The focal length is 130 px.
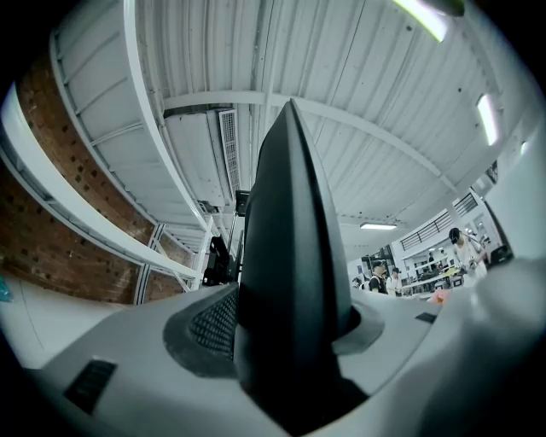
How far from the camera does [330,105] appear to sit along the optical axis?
3.350ft

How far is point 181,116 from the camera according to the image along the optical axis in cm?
86.0

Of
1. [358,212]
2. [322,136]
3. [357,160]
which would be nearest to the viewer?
[322,136]

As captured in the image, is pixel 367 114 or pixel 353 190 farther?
pixel 353 190

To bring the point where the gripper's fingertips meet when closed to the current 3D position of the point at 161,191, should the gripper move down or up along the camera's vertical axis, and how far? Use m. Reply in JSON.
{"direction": "up", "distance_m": 0.244}

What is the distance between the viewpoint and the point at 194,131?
39.48 inches

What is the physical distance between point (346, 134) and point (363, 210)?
196.1 cm

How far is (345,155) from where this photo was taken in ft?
5.09

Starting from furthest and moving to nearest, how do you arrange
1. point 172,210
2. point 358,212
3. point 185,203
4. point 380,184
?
point 358,212 > point 380,184 > point 172,210 > point 185,203

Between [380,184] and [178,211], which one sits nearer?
[178,211]

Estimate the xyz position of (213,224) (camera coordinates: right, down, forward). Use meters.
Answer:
(-1.219, 0.116, 2.462)

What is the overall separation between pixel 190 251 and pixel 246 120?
206.4cm

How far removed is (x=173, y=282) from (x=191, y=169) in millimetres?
1536

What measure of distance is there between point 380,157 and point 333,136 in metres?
0.87

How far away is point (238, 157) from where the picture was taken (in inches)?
55.92

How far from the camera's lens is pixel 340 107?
1.03 metres

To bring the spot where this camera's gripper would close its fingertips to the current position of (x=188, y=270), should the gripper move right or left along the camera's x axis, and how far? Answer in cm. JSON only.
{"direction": "left", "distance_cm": 62.8}

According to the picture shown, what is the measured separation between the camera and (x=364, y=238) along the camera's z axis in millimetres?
4067

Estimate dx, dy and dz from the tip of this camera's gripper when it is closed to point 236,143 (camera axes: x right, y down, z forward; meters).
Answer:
(-0.417, -0.883, 1.157)

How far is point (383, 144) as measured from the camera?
4.266 feet

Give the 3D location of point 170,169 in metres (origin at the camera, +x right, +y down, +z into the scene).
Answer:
(-0.551, -0.265, 0.550)

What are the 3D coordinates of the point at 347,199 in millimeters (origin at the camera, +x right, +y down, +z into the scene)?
(1458, -395, 2332)

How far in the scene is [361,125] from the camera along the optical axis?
100.8cm

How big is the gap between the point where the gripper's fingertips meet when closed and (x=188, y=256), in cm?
234.9

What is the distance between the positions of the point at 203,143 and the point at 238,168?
52.6 cm

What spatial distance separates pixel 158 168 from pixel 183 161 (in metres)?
0.93

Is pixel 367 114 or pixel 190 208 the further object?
pixel 367 114
